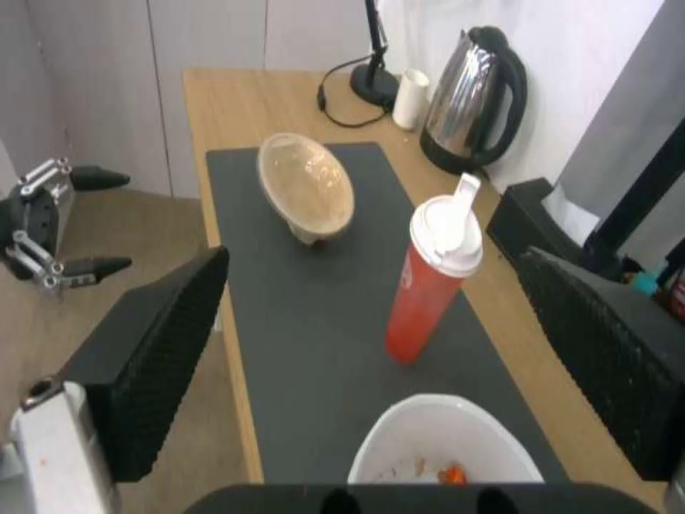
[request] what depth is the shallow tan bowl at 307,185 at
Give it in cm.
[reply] 64.8
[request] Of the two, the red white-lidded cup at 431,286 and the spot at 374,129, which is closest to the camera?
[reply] red white-lidded cup at 431,286
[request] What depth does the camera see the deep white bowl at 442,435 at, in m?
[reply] 0.415
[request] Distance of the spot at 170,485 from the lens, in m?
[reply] 1.090
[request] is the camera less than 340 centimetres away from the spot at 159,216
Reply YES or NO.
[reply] YES.
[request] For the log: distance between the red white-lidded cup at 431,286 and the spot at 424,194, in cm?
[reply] 39.4
